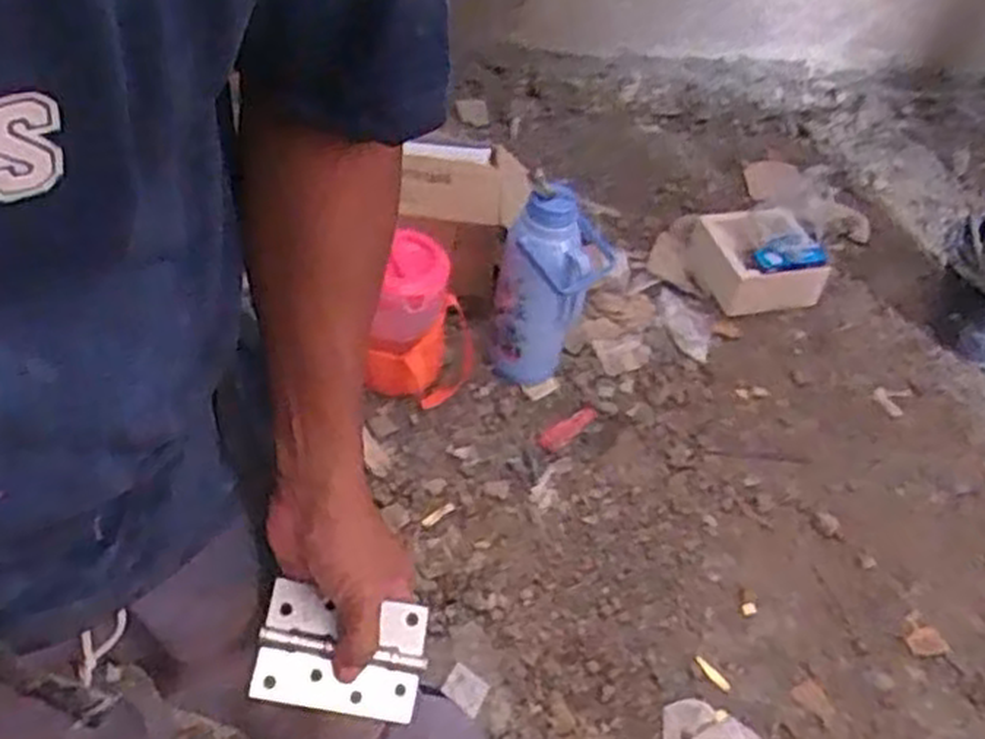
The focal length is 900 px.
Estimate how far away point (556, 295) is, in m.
1.449
